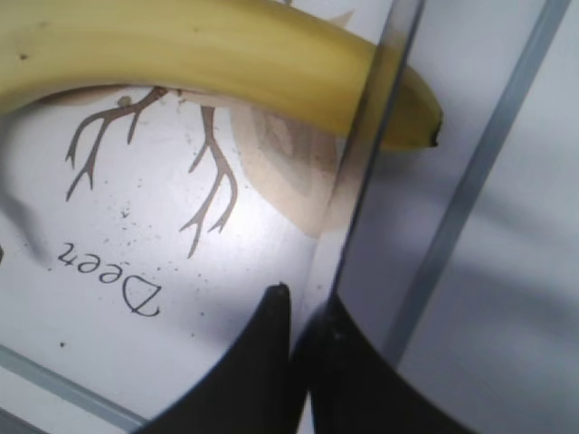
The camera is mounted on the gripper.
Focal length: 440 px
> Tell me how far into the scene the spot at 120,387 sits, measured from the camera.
18.1 centimetres.
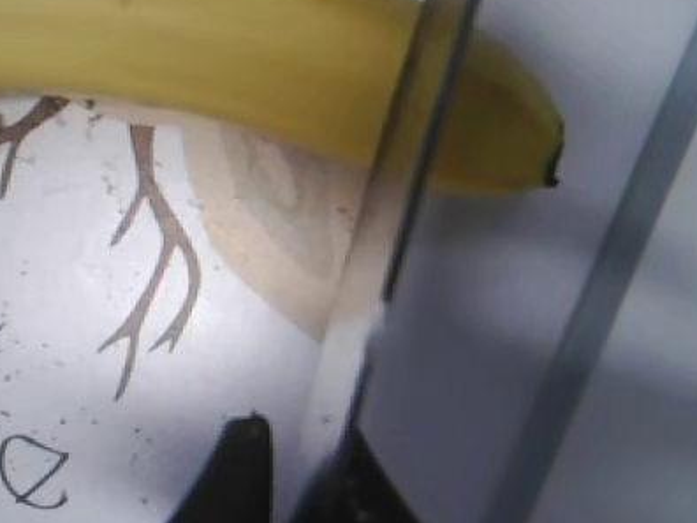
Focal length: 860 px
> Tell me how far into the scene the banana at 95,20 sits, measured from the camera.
15.3 centimetres.
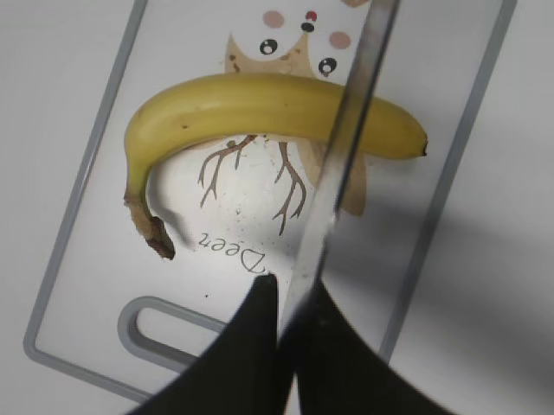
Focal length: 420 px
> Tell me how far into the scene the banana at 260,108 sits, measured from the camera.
23.8 centimetres.
